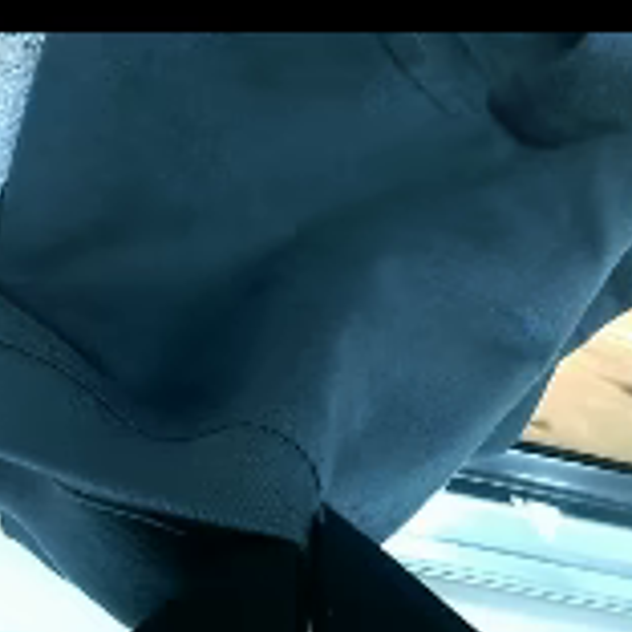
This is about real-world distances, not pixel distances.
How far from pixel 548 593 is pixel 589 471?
0.192 ft

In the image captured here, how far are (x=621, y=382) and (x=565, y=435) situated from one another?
0.029 metres

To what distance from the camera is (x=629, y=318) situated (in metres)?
0.333

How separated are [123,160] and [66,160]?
0.53 inches

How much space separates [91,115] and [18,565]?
231mm

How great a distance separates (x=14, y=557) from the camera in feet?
1.256

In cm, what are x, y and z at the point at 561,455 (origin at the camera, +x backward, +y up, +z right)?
(-35.6, -5.4, 9.5)

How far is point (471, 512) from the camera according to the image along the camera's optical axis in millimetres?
365

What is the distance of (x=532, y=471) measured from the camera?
0.358m

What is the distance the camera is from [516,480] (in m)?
0.360

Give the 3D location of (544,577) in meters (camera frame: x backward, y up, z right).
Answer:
(-0.375, -0.107, 0.094)

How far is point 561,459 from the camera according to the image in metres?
0.356

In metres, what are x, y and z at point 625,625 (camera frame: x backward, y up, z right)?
(-0.381, -0.130, 0.131)

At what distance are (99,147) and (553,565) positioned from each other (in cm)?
25.2

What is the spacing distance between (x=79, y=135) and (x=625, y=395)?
0.723 feet

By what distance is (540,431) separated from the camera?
1.155ft

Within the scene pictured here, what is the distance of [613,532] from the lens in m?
0.367

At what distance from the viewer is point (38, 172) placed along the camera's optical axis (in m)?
0.224
